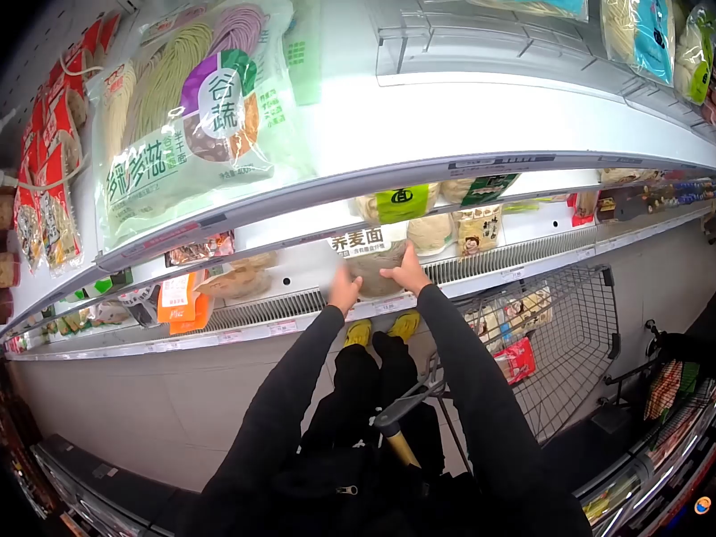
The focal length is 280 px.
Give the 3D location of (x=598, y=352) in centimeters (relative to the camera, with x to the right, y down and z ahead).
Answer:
(87.2, 31.5, 68.4)

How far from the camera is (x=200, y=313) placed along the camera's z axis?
69.9 cm

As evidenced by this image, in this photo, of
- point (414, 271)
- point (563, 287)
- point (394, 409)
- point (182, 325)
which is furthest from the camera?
point (563, 287)

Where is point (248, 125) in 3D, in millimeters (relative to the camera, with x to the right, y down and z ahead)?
(-76, -95, 157)

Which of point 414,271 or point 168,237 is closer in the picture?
point 168,237

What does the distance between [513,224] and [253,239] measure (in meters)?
0.790

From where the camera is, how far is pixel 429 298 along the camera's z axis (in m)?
0.497

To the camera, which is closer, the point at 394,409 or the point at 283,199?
the point at 283,199

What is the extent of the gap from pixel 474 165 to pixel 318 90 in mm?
126

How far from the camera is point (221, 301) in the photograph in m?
0.853

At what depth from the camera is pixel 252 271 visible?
2.197ft

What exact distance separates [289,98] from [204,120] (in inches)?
2.39

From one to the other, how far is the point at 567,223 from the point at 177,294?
4.467ft

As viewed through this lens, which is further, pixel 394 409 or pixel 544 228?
pixel 544 228

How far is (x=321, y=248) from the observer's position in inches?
33.69

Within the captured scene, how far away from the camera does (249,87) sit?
0.477ft

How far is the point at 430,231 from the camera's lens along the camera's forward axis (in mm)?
760

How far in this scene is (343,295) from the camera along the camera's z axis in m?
0.561

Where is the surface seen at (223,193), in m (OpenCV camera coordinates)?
(-0.096, -0.052, 0.173)

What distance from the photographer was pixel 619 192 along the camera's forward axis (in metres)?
0.616

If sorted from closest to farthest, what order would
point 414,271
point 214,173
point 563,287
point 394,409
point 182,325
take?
point 214,173 → point 394,409 → point 414,271 → point 182,325 → point 563,287

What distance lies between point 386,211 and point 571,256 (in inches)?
34.31

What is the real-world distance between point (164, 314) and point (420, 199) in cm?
77.9
